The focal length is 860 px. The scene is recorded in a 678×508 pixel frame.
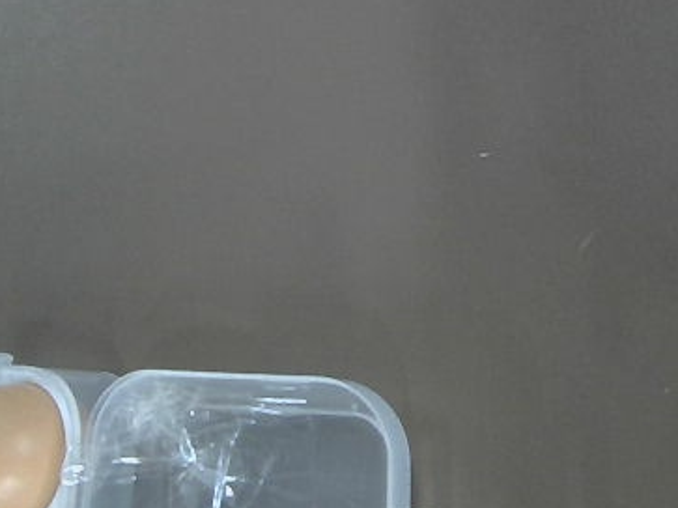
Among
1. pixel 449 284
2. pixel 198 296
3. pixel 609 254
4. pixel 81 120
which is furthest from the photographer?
pixel 81 120

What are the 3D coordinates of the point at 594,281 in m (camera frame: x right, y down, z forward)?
(0.071, 0.007, 0.238)

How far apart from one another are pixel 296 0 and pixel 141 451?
159mm

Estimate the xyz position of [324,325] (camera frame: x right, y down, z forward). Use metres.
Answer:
(-0.005, 0.023, 0.276)

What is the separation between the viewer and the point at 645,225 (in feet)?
0.767

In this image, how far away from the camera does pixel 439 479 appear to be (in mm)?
252

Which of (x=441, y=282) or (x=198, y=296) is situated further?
(x=198, y=296)

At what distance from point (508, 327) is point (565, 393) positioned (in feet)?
0.077

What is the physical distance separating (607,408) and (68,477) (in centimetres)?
16.2

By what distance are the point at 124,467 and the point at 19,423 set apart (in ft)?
0.114

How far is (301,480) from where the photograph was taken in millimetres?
268

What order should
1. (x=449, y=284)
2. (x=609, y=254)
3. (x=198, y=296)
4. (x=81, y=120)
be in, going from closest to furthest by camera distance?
(x=609, y=254) < (x=449, y=284) < (x=198, y=296) < (x=81, y=120)

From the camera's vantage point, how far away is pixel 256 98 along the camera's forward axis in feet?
0.982

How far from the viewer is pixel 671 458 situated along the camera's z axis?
22.5cm

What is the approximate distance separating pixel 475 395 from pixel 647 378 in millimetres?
48

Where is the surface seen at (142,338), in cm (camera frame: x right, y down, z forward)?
(-6.9, 3.0, 31.0)

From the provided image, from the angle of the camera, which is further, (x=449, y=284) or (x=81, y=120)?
(x=81, y=120)

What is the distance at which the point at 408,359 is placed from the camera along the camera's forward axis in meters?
0.262

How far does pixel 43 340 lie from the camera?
332 millimetres

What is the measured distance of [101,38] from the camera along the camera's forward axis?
338 mm

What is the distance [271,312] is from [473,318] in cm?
7.0

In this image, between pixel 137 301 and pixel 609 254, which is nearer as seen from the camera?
pixel 609 254

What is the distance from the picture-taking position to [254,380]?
256mm
